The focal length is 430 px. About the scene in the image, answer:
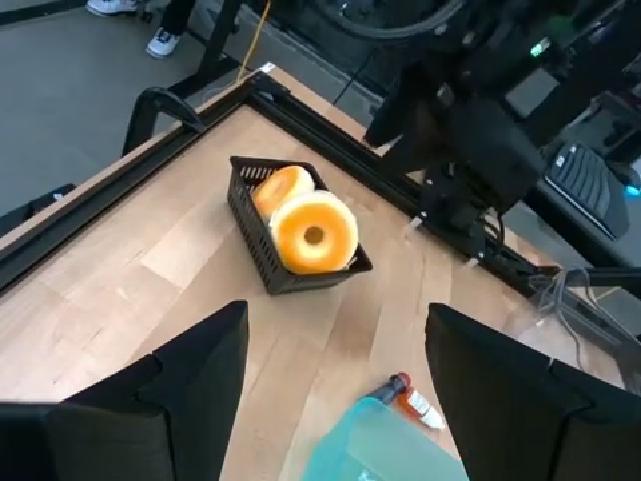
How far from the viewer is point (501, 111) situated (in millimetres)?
289

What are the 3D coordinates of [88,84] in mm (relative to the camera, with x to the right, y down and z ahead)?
(-1030, -691, 1855)

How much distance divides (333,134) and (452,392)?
0.63 m

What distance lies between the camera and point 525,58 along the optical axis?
28.5cm

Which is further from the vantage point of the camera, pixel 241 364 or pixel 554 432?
pixel 241 364

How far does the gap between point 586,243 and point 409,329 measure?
0.57m

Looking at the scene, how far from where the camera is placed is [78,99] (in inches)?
69.41

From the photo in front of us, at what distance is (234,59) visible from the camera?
261.3 cm

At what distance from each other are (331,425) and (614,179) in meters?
1.13

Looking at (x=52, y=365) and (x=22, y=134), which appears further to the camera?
(x=22, y=134)

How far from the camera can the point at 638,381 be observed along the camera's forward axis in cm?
68.3

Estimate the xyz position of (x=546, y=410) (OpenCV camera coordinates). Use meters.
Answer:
(0.032, 0.025, 0.063)

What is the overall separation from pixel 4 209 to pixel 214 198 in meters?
1.18

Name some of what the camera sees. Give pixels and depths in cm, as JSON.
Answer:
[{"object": "basket", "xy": [275, 273], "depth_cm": 40.9}]

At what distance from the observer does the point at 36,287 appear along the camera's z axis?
12.29 inches

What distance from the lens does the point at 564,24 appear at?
0.899ft

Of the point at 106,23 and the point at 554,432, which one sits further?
the point at 106,23

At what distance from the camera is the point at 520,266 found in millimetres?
703
